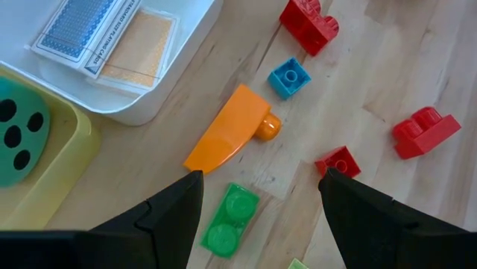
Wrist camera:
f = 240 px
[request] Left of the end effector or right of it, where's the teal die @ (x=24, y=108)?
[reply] Left.
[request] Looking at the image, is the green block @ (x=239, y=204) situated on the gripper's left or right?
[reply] Left.
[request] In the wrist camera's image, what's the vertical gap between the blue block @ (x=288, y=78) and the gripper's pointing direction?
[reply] Up by 26 millimeters.
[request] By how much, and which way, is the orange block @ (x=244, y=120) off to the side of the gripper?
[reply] Left by 7 millimeters.
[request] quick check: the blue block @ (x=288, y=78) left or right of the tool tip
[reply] Right.
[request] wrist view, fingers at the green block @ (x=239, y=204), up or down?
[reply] Down.
